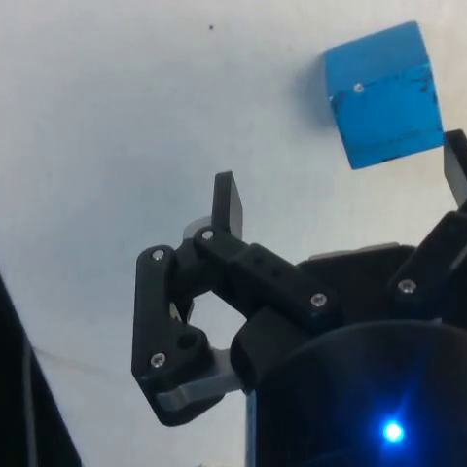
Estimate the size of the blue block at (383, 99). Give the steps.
True span ≈ 6.7 cm
Edge pixels: (366, 37), (400, 157)
Apparent span = √((400 − 366)² + (157 − 37)²) = 125 px
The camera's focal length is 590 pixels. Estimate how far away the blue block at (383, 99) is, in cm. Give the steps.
Distance from the camera = focal length × true span ÷ apparent span = 590 × 6.7 ÷ 125 = 31.6 cm
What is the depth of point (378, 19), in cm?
31.4
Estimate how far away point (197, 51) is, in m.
0.331
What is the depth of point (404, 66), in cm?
28.5
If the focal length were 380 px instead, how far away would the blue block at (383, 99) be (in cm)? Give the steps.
Distance from the camera = focal length × true span ÷ apparent span = 380 × 6.7 ÷ 125 = 20.4 cm
